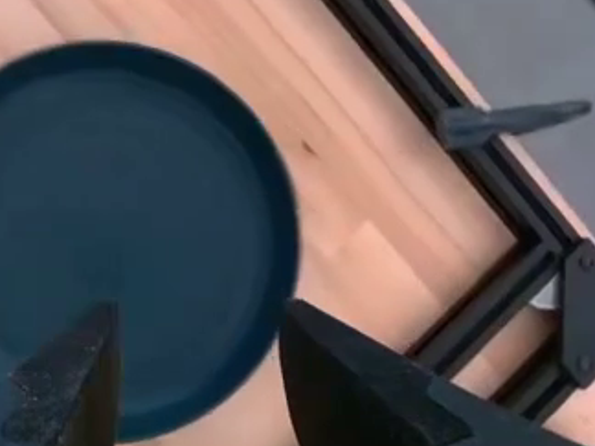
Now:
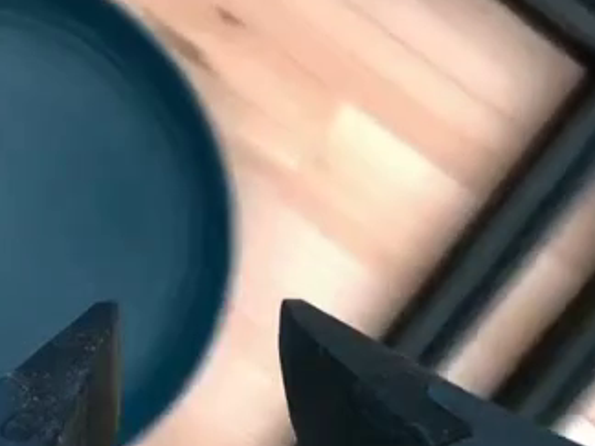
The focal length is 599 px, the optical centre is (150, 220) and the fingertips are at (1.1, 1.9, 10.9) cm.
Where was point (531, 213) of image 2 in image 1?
[477, 323]
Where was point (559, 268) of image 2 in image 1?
[487, 368]
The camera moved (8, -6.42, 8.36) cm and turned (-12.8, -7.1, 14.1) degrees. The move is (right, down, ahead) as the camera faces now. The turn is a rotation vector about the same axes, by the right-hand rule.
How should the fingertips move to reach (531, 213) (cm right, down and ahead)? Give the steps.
In image 1: (477, 323)
Lens distortion: small
Without the rotation = (477, 323) rotated by (12.8, 7.1, -14.1) degrees = (581, 93)
Disparity in y = 93 − 213 = -120 px
Pixels from centre = 93 − 220 = -127 px
Depth = (focal length × move down − pixels from centre × move ahead) ÷ disparity = (599 × (-6.42) − (-127) × 8.36) ÷ (-120) = (-3845.58 − (-1061.72)) ÷ (-120) = -2783.86 ÷ (-120) = 23.2 cm
Right of the camera ≈ 15.0 cm
Down from the camera ≈ -0.3 cm
From the fingertips = (right, down, depth) − fingertips = (15.0, -0.3, 23.2) − (1.1, 1.9, 10.9) = (13.9, -2.2, 12.3) cm
Is that point where the fingertips would close? no
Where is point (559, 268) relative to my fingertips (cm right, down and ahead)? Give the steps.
In image 1: (487, 368)
Lens distortion: small
Without the rotation = (487, 368) rotated by (12.8, 7.1, -14.1) degrees = (598, 138)
Disparity in y = 138 − 268 = -130 px
Pixels from centre = 138 − 220 = -82 px
Depth = (focal length × move down − pixels from centre × move ahead) ÷ disparity = (599 × (-6.42) − (-82) × 8.36) ÷ (-130) = (-3845.58 − (-685.52)) ÷ (-130) = -3160.06 ÷ (-130) = 24.3 cm
Right of the camera ≈ 16.8 cm
Down from the camera ≈ 2.0 cm
From the fingertips = (right, down, depth) − fingertips = (16.8, 2.0, 24.3) − (1.1, 1.9, 10.9) = (15.7, 0.1, 13.4) cm
Is that point where the fingertips would close? no
